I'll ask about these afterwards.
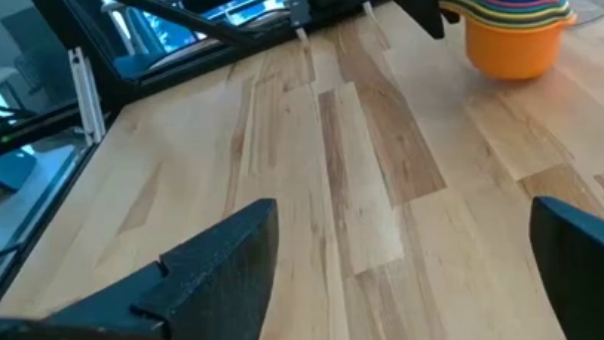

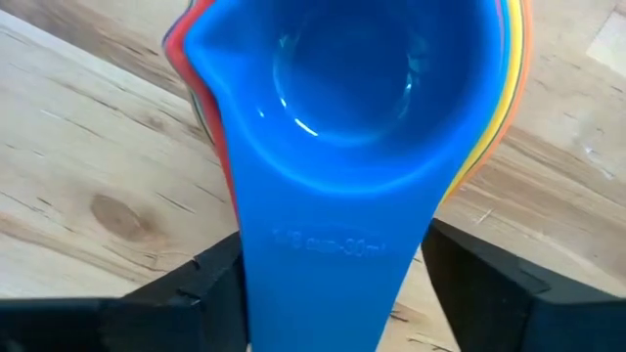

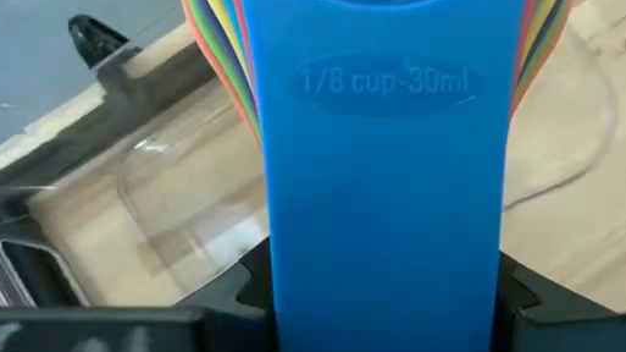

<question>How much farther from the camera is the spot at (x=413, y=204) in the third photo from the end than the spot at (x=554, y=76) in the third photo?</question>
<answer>9.5 centimeters.</answer>
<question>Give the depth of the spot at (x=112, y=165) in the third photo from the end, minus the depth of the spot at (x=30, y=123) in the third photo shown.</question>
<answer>35.8 centimeters.</answer>
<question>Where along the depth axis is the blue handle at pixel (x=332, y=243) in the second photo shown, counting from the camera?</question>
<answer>7.2 centimeters.</answer>
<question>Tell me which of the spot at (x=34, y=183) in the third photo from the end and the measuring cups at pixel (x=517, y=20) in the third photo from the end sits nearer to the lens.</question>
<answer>The measuring cups at pixel (x=517, y=20) in the third photo from the end.</answer>
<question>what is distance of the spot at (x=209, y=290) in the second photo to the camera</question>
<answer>6.1 centimeters.</answer>
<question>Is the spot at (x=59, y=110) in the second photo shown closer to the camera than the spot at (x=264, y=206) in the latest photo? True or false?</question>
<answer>True.</answer>
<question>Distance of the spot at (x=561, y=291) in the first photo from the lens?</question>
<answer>8.8 centimeters.</answer>
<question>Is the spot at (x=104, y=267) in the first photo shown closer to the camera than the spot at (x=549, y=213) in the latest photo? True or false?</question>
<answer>False.</answer>
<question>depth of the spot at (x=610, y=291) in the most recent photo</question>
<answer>24.3 centimeters.</answer>
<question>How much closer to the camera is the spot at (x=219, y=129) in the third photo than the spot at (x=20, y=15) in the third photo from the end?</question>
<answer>181.5 centimeters.</answer>
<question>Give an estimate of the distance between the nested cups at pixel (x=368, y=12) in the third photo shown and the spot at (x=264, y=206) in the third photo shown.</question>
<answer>22.9 centimeters.</answer>
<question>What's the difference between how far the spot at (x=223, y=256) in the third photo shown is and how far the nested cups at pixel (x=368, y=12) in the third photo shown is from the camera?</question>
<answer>22.4 centimeters.</answer>
